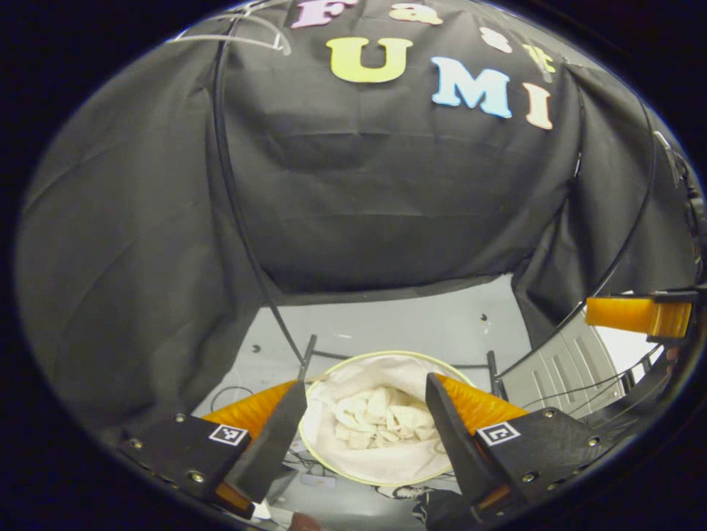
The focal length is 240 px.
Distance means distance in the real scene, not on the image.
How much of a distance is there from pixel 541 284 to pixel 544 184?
2.168 feet

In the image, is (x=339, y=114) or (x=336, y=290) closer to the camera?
(x=339, y=114)

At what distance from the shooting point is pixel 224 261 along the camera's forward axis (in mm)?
970

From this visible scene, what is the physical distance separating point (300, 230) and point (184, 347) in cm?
79.4

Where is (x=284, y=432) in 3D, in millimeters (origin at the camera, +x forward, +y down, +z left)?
(86, 94, 36)

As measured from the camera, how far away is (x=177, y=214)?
669 millimetres

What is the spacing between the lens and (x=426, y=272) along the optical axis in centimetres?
114.0

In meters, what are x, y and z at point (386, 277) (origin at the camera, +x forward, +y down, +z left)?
(1.149, 0.068, -0.161)

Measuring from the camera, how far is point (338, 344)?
44.20 inches

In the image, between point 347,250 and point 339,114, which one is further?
point 347,250

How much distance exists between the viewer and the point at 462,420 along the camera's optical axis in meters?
0.074

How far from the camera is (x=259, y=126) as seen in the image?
0.660 metres

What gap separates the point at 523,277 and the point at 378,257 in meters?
0.926

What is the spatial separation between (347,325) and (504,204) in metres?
1.028

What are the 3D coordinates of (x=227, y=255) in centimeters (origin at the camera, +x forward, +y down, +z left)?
(97.0, -5.4, 57.9)

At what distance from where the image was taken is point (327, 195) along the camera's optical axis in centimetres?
85.0

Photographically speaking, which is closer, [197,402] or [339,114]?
[339,114]

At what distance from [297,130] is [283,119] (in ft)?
0.246

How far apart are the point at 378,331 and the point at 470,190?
2.870 ft

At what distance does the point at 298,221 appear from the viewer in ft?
3.020

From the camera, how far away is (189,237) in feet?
2.469
